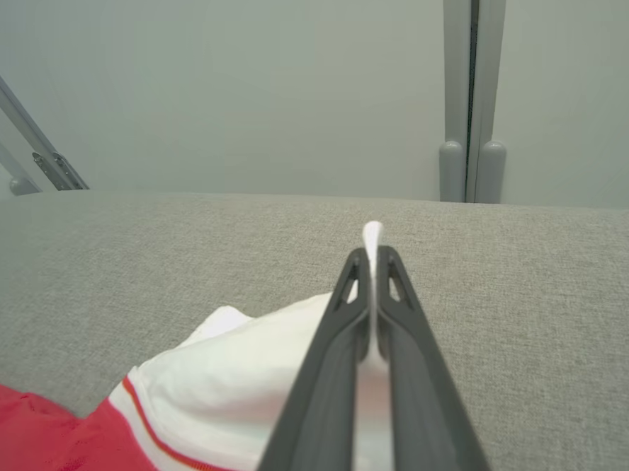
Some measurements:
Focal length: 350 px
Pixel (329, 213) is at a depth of 29 cm.
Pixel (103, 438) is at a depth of 16 cm.
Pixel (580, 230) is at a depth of 21 cm.
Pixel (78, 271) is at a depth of 29 cm.
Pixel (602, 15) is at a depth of 37 cm.
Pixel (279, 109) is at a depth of 64 cm.
